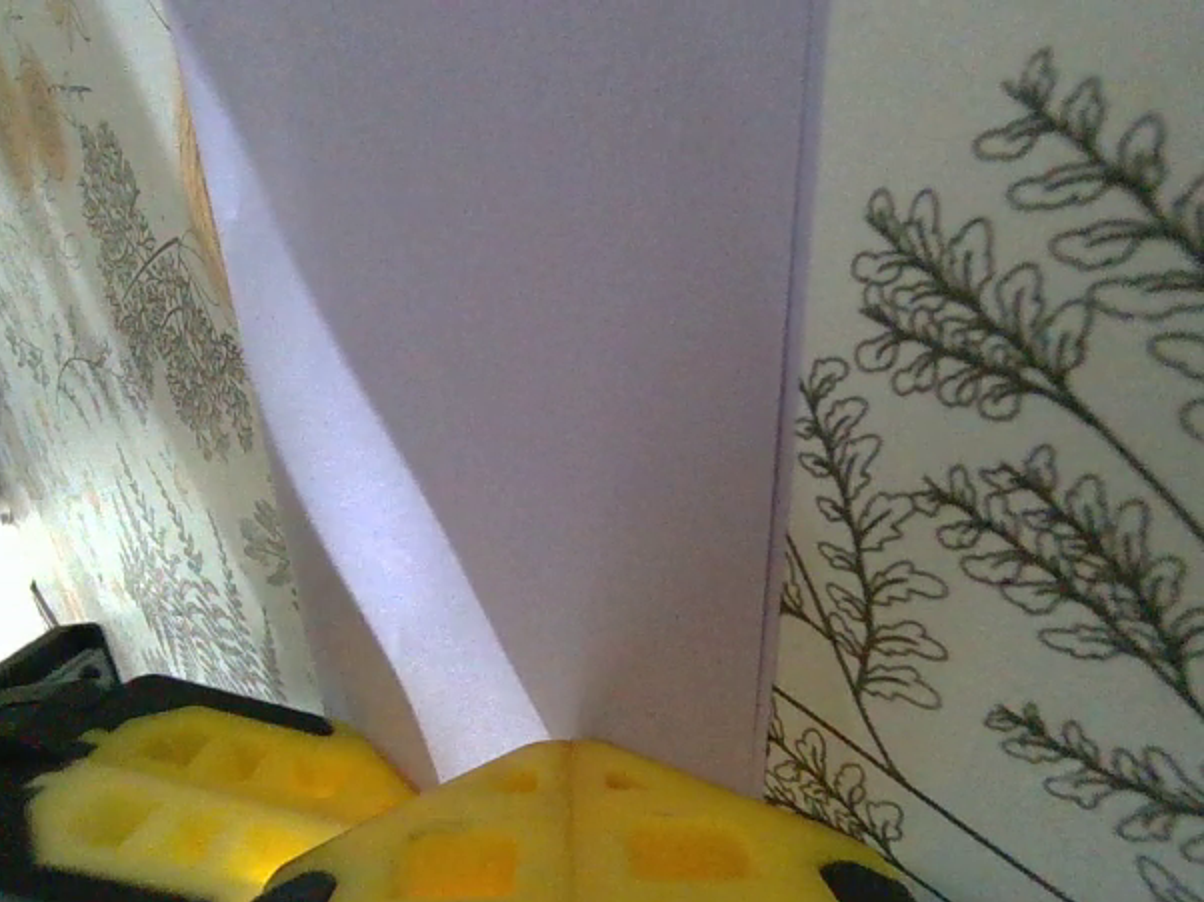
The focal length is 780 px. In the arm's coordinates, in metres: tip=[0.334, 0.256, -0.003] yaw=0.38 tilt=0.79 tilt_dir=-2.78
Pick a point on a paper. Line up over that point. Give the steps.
Paper: pixel (585, 341)
Going straight down, the gripper lands at: (586, 772)
Offset right in the picture ~ 0.002 m
Offset up in the picture ~ 0.053 m
Picture right, in the arm's axes = (cos(yaw), sin(yaw)) = (cos(0.38), sin(0.38)) = (0.929, 0.371)
Picture up, in the arm's axes = (-sin(yaw), cos(yaw)) = (-0.371, 0.929)
Move = offset right * picture right + offset up * picture up = 0.002 * (0.929, 0.371) + 0.053 * (-0.371, 0.929) = (-0.018, 0.050) m
New position = tip + move = (0.334, 0.256) + (-0.018, 0.050) = (0.316, 0.306) m
Length of the move = sqrt((-0.018)**2 + 0.050**2) = 0.053 m
Already lined up (within 0.02 m)? 0.053 >= 0.02, so no
